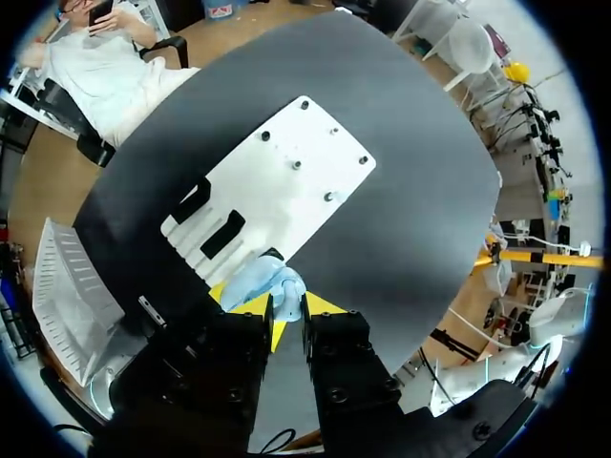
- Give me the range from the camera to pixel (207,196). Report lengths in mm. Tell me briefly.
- The camera is separated from pixel (207,196) by 237 mm.
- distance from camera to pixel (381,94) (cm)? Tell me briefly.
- The camera sees pixel (381,94) at a depth of 30.2 cm.
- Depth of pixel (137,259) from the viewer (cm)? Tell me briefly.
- The distance between the lens and pixel (137,259) is 24.1 cm.
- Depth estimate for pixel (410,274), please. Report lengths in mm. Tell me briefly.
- Pixel (410,274) appears at a camera distance of 291 mm.
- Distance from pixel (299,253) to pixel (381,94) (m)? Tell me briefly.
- Pixel (381,94) and pixel (299,253) are 0.327 m apart.
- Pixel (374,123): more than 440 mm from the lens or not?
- No
